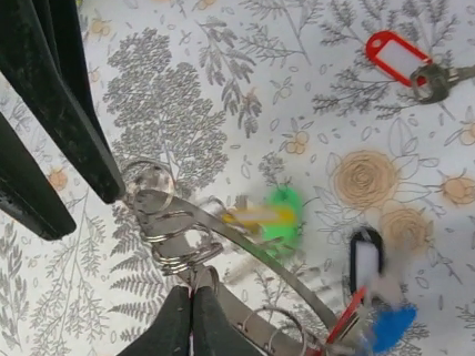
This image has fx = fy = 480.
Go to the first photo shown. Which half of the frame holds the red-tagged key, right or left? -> right
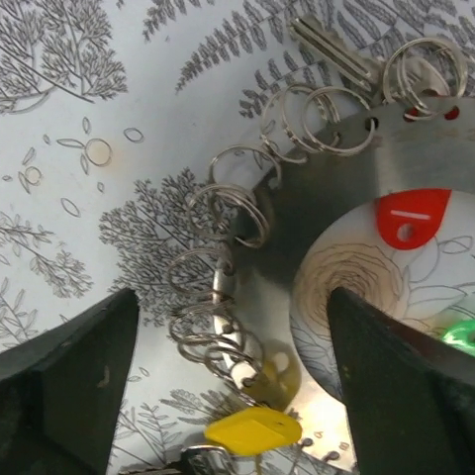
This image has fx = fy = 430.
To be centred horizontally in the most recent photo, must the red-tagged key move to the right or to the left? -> left
